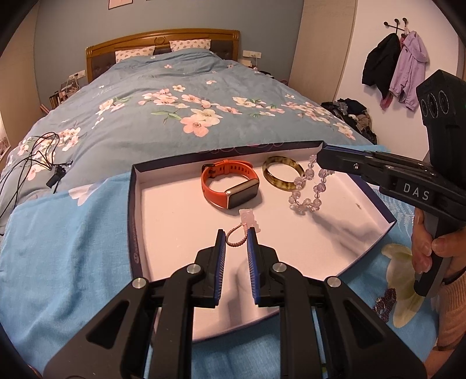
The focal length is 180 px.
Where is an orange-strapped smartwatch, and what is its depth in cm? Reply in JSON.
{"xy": [236, 195], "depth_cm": 18.3}
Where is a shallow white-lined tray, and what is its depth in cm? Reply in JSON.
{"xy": [177, 223], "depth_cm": 17.3}
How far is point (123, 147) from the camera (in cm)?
33.7
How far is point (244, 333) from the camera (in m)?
0.108
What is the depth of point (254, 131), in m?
0.459
